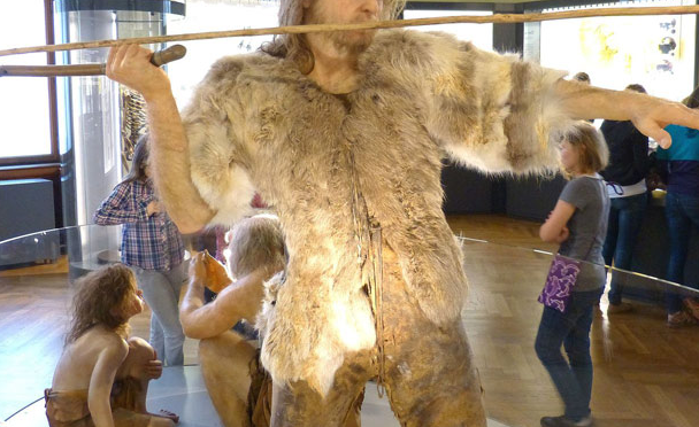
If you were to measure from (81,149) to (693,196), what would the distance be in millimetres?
3617

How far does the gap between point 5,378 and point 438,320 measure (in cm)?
170

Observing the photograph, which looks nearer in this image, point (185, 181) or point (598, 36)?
point (185, 181)

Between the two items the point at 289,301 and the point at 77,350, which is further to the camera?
the point at 77,350

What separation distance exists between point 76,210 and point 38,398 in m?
2.92

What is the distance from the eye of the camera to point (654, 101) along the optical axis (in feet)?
5.16

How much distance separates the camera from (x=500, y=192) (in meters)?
8.12

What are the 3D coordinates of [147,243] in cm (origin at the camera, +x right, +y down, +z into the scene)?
(-69, 10, 289)

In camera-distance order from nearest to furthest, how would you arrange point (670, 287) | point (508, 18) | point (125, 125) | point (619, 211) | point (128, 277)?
1. point (508, 18)
2. point (670, 287)
3. point (128, 277)
4. point (619, 211)
5. point (125, 125)

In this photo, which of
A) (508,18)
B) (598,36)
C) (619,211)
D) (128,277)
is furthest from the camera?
(598,36)

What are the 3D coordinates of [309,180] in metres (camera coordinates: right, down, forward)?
(-0.08, -0.07, 1.73)

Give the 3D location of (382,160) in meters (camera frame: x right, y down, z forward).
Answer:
(0.07, -0.11, 1.74)

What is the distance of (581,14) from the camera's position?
5.15ft

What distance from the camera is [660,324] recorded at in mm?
2379

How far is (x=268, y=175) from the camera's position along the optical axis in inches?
68.9

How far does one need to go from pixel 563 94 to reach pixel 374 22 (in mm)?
452

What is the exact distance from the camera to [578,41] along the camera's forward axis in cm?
709

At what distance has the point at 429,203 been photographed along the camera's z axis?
1766 millimetres

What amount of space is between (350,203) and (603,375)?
125 centimetres

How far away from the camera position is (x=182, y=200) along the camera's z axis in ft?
5.63

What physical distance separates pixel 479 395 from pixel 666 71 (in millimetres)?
5458

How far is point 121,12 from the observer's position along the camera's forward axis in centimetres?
497
